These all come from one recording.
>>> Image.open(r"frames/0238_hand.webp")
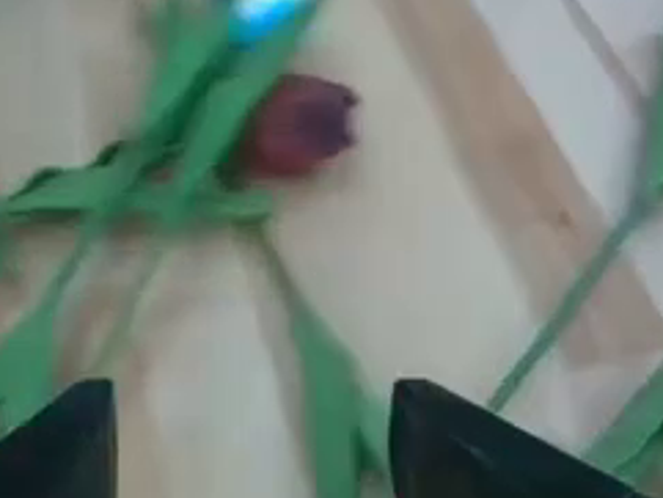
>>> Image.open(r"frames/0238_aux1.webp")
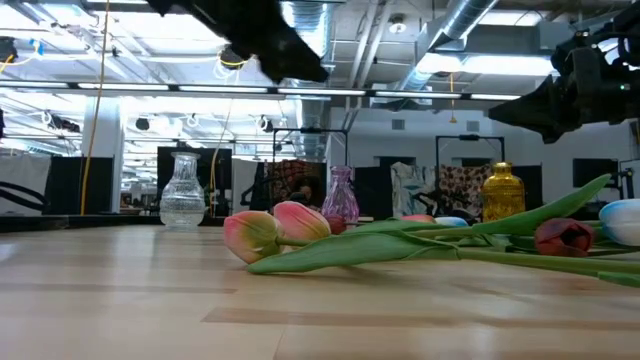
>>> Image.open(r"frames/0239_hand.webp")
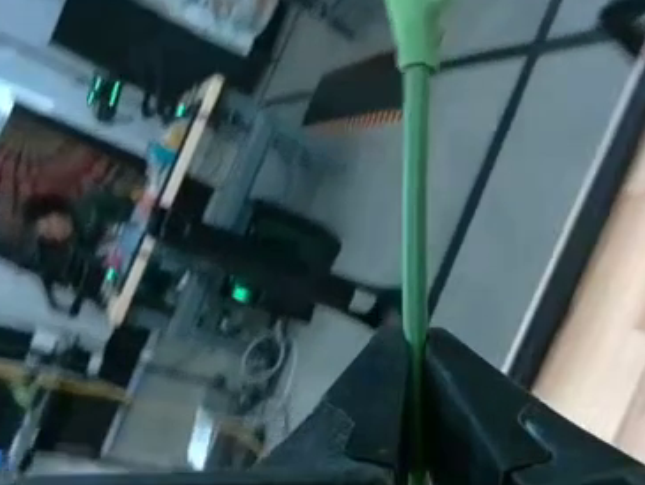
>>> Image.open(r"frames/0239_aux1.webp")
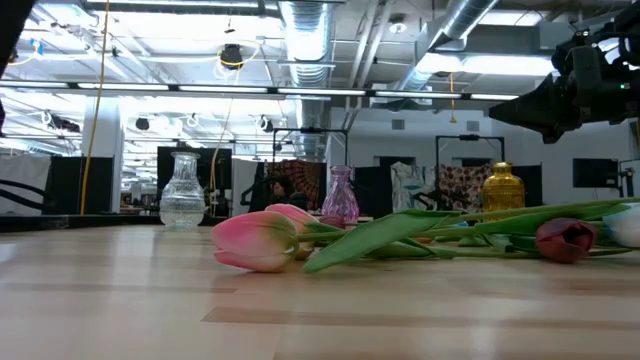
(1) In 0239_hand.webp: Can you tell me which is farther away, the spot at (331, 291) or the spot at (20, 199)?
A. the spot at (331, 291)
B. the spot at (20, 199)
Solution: B. the spot at (20, 199)
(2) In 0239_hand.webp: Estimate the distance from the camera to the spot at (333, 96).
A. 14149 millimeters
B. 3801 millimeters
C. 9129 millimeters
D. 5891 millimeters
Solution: B. 3801 millimeters
